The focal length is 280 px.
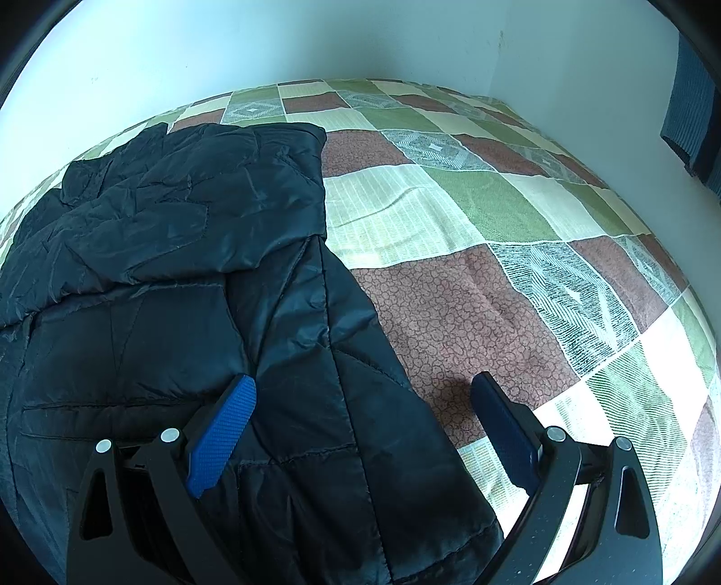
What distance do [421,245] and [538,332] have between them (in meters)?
0.086

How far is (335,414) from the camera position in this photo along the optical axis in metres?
0.094

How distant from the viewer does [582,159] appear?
0.405 meters

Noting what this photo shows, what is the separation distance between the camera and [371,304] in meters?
0.127

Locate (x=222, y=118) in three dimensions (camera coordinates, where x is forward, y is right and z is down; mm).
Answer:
(312, -217, -282)

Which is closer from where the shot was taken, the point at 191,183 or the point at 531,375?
the point at 531,375

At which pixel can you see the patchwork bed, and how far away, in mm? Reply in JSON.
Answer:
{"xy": [473, 315], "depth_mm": 134}

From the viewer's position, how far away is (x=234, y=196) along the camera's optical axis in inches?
5.65

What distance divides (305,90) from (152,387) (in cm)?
53.5

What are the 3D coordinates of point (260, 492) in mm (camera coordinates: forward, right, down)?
(75, -36, 67)

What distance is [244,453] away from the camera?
0.278 ft

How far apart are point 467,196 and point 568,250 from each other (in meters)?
0.098

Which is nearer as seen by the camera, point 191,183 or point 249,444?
point 249,444

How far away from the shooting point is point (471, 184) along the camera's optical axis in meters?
0.220

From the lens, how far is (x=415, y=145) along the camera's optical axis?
0.856 ft

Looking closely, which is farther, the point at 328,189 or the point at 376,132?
the point at 376,132

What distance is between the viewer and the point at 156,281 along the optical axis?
0.113 meters

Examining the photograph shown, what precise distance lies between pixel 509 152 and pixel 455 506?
1.284ft
